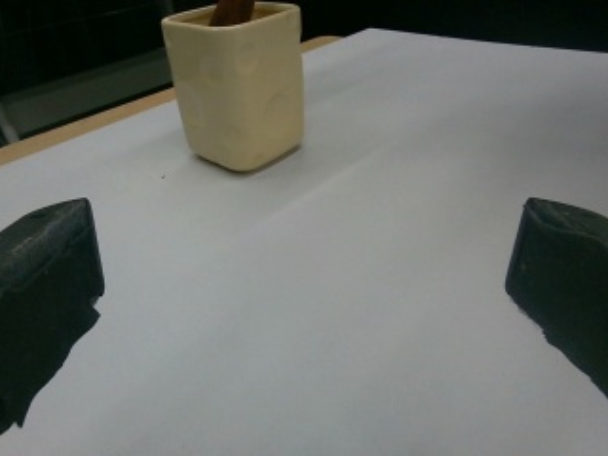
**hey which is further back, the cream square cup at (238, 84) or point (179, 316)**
The cream square cup at (238, 84).

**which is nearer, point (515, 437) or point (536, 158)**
Point (515, 437).

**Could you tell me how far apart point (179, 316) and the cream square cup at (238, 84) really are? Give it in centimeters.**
Roughly 16.0cm.

